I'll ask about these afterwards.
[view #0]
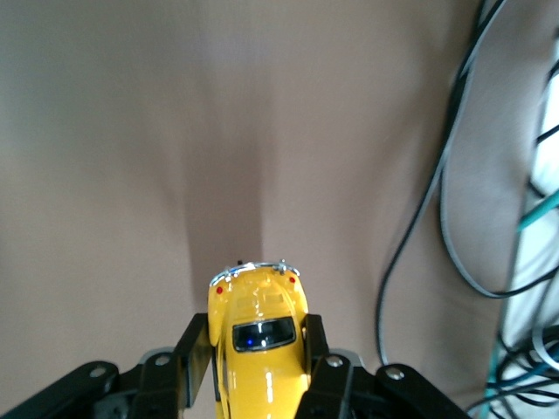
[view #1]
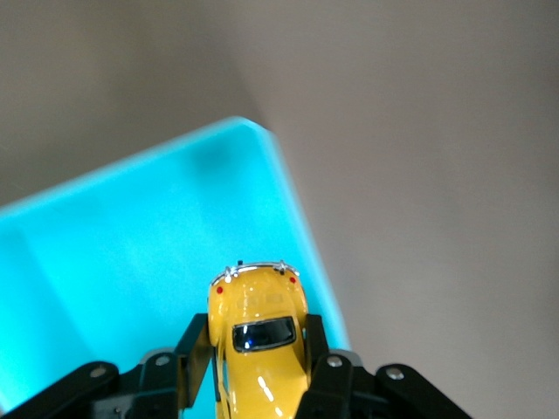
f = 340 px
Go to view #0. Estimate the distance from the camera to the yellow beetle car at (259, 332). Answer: Maybe 0.138 metres.
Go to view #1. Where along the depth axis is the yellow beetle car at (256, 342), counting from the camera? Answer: 0.138 metres or so.
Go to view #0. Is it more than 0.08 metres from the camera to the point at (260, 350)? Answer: Yes.
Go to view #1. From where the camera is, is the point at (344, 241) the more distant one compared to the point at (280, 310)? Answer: Yes.
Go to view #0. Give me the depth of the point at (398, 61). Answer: Somewhere near 0.214 metres.
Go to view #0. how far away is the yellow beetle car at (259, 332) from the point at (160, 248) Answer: Around 0.103 metres, point to point.
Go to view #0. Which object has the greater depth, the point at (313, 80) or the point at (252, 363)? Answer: The point at (313, 80) is more distant.
